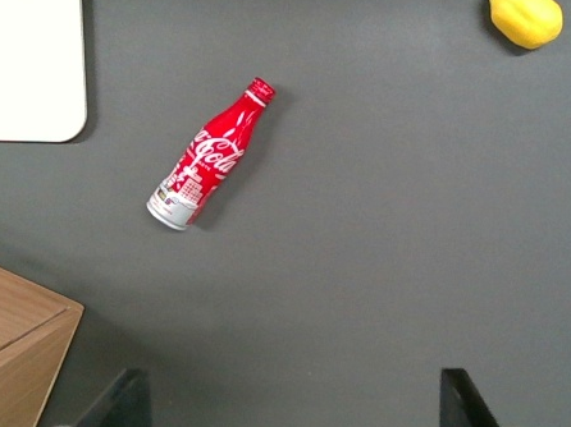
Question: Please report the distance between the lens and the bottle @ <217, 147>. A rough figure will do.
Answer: 51 centimetres

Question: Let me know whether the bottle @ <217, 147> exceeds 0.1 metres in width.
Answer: no

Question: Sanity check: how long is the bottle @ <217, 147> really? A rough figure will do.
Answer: 18 centimetres

